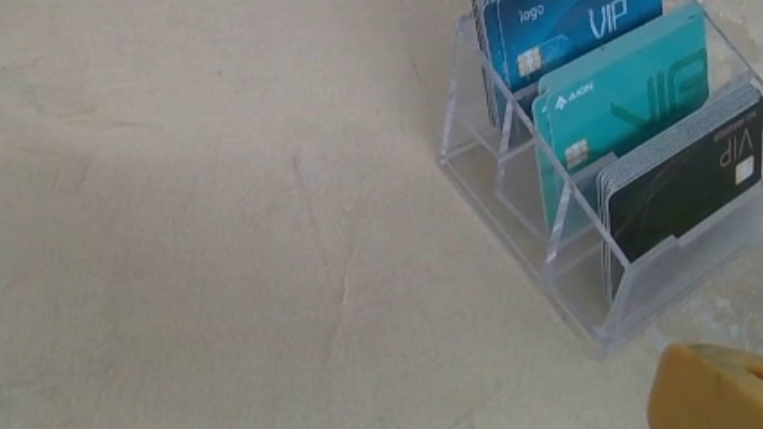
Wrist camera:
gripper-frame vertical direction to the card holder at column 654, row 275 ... down
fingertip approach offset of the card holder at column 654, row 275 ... 12 centimetres
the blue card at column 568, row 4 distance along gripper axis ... 18 centimetres
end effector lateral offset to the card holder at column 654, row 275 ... right: 12 centimetres
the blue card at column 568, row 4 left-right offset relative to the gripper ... right: 10 centimetres
